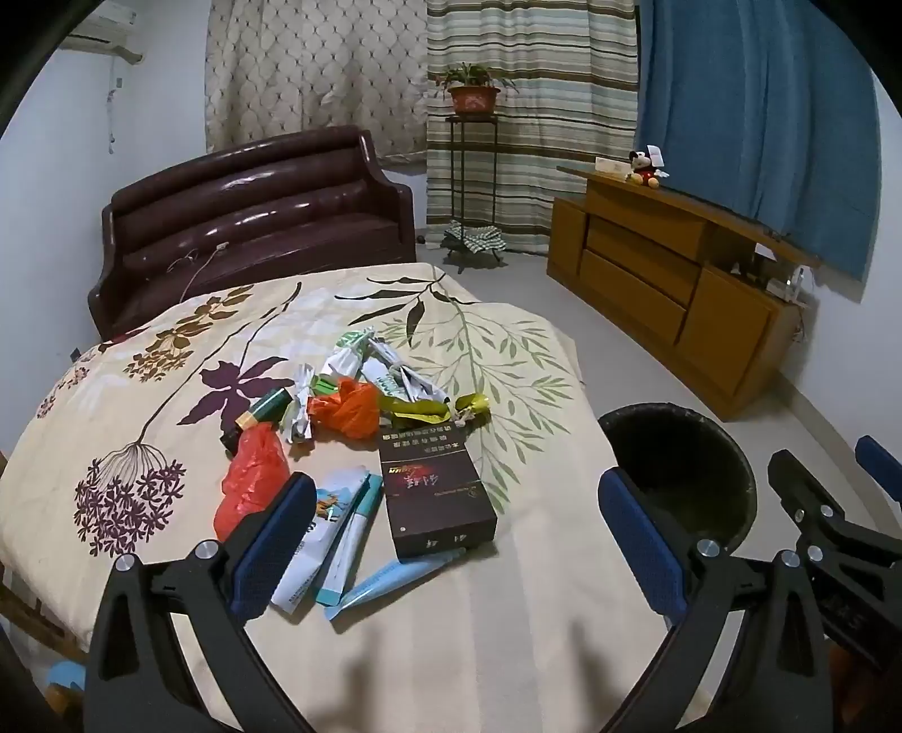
the dark brown cigarette carton width: 0.054 meters
the red plastic bag at (349, 410)_width: 0.039 meters
